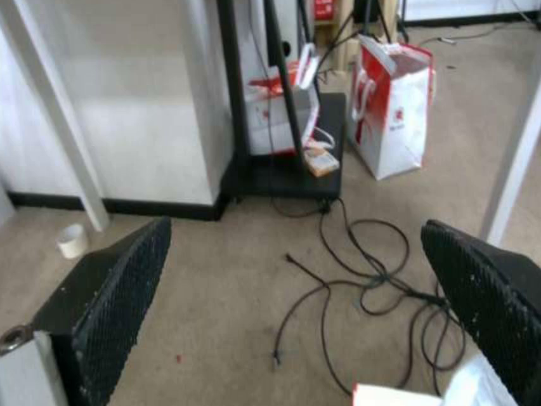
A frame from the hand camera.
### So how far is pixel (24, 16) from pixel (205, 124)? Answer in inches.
21.7 inches or so.

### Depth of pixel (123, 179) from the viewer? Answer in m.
I'd estimate 1.091 meters.

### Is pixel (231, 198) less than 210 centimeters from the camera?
Yes

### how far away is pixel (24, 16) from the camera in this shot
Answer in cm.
It's 87.3 centimeters away.

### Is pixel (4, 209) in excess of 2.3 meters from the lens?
No

